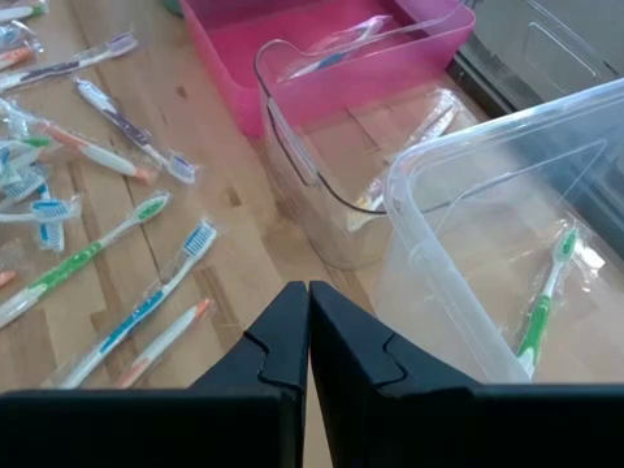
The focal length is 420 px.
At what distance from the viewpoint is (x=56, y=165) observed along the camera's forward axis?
1.196ft

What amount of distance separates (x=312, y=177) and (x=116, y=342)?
0.183 metres

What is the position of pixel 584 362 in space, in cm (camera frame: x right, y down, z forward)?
(20.2, 9.5, 33.2)

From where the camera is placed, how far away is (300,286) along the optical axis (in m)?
0.101

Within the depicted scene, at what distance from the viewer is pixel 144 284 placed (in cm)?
32.2

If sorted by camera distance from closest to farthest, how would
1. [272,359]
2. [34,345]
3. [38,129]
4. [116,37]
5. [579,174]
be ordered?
[272,359]
[34,345]
[579,174]
[38,129]
[116,37]

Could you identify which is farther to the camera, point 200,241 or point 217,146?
point 217,146

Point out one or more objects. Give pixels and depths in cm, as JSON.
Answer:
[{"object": "green-handled brush", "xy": [541, 306], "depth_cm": 34.4}]

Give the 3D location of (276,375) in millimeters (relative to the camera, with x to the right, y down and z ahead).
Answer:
(-5, 20, 61)

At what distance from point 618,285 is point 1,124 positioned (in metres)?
0.567

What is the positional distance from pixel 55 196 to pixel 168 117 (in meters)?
0.130

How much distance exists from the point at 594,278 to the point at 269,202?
0.278 meters

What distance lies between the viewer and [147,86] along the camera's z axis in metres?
0.425

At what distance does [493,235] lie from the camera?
0.377m

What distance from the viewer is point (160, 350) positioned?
295mm

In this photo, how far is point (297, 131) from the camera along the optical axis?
0.413 m

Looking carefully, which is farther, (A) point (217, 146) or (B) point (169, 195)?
(A) point (217, 146)

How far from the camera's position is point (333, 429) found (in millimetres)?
85
